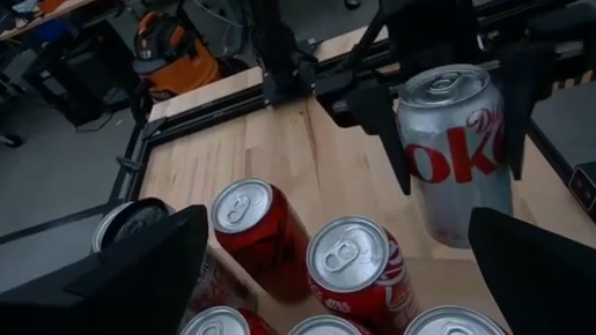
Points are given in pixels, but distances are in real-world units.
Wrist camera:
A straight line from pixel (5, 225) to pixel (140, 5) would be 241cm long.
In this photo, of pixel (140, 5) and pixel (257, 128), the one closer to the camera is pixel (257, 128).
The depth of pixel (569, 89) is 165cm.
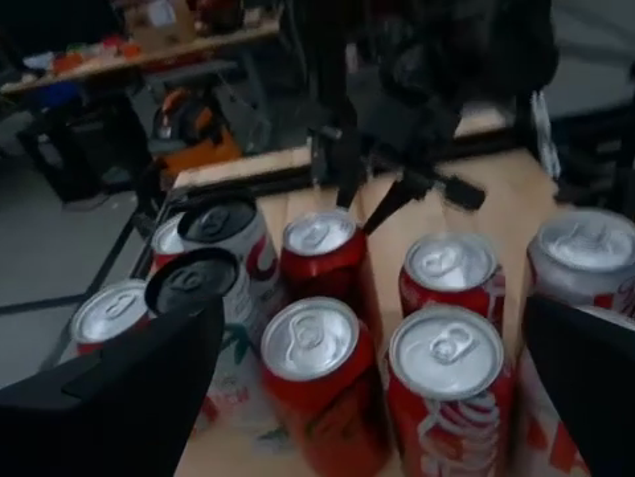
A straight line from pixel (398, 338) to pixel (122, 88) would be 346cm long.
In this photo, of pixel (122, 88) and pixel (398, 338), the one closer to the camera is pixel (398, 338).
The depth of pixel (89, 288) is 221cm.
